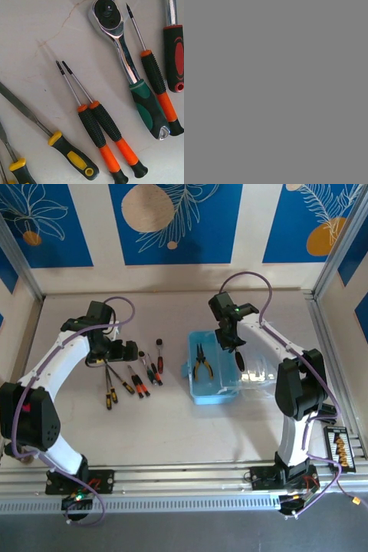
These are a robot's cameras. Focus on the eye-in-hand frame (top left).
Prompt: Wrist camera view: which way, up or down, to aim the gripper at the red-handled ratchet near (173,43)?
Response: Up

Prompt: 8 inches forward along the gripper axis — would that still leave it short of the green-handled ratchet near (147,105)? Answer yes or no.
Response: No

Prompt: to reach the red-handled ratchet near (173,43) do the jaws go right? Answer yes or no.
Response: Yes

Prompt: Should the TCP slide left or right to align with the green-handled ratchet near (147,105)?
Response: Right

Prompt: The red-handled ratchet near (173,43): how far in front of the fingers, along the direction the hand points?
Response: Roughly 5.6 inches

